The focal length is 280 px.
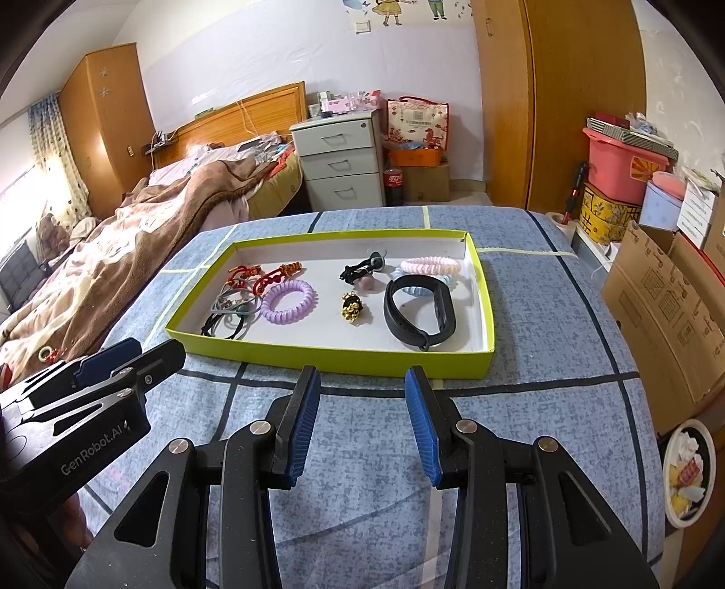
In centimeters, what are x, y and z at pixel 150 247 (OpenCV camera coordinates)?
(-59.3, -16.2, 61.1)

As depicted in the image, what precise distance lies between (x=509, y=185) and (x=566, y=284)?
102.8 centimetres

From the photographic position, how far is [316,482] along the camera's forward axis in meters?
0.141

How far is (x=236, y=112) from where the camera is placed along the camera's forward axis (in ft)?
4.501

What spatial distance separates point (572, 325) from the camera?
18.8cm

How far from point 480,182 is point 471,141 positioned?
0.279 m

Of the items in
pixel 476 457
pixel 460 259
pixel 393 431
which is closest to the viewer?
pixel 476 457

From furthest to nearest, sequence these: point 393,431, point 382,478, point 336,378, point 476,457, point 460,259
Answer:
1. point 460,259
2. point 336,378
3. point 393,431
4. point 382,478
5. point 476,457

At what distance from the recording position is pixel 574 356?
0.551 ft

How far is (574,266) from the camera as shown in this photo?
0.240 m

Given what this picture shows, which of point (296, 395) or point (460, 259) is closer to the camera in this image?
point (296, 395)

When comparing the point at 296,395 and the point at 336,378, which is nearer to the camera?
the point at 296,395

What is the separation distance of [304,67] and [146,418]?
189.4 cm

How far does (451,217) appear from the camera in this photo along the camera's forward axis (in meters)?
0.338

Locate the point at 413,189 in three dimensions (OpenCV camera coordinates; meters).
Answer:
(0.304, -0.658, 1.477)

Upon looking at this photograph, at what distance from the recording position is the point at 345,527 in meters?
0.119

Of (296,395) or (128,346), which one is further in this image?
(128,346)

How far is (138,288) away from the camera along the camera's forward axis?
505mm

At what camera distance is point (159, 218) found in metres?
0.854

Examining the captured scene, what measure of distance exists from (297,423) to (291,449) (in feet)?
0.036

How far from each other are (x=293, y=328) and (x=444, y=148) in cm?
150.5

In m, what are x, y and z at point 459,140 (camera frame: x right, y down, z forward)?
(0.599, -0.994, 1.400)

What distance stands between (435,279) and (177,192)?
140.5 centimetres
